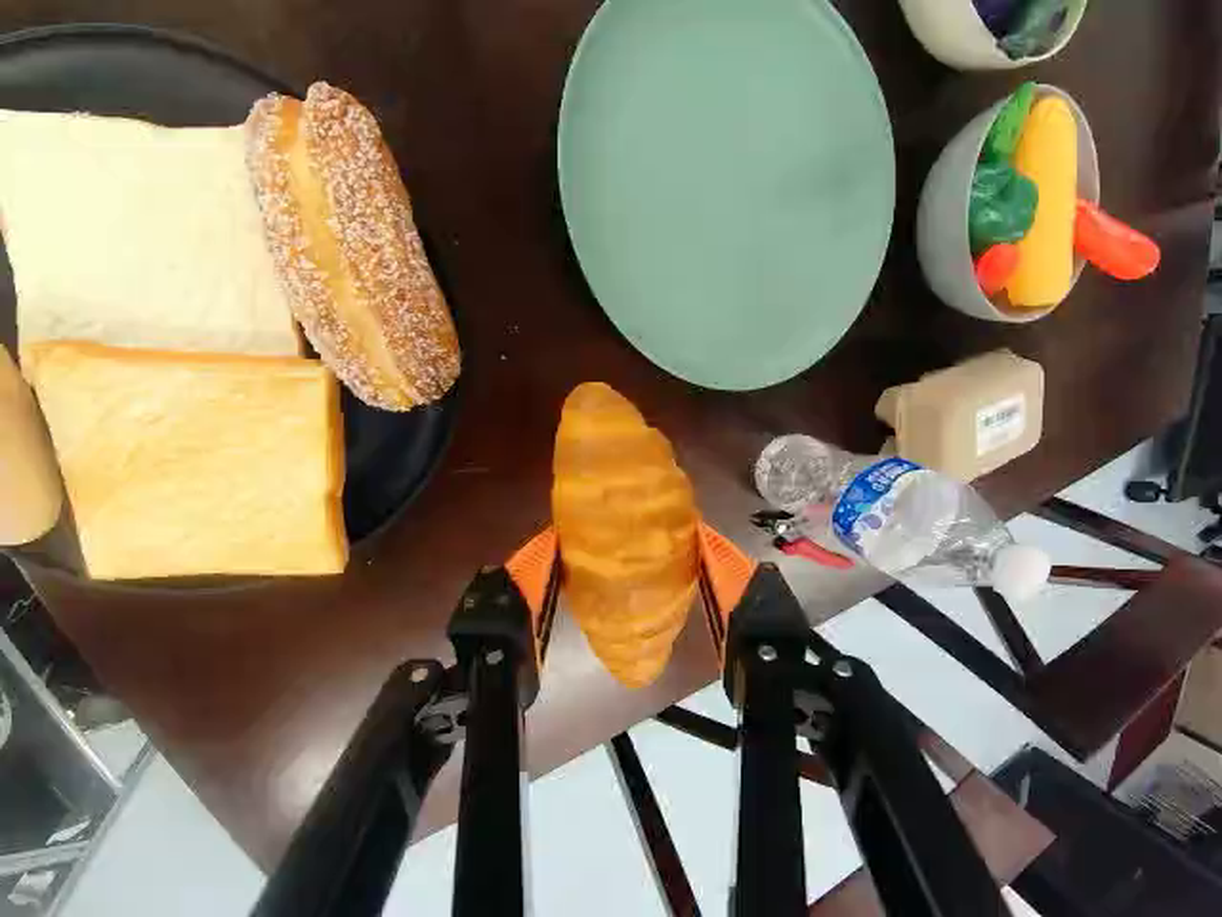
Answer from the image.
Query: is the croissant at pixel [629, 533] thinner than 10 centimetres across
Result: yes
